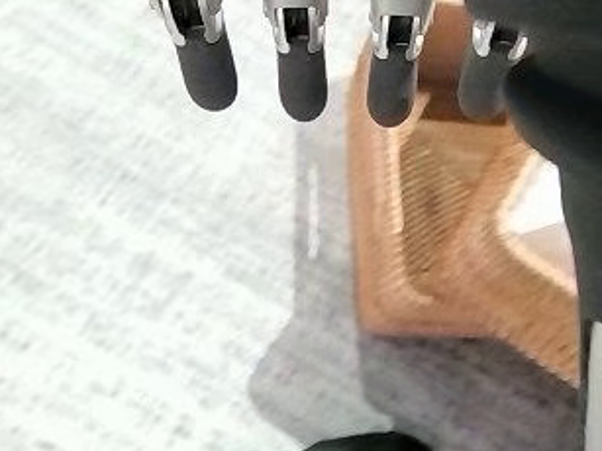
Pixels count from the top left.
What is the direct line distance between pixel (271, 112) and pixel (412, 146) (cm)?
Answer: ~14.0 cm.
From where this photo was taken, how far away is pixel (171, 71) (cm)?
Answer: ~58.5 cm.
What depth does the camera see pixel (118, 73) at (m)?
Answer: ~0.576 m.
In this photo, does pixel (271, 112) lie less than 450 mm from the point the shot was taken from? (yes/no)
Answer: No.
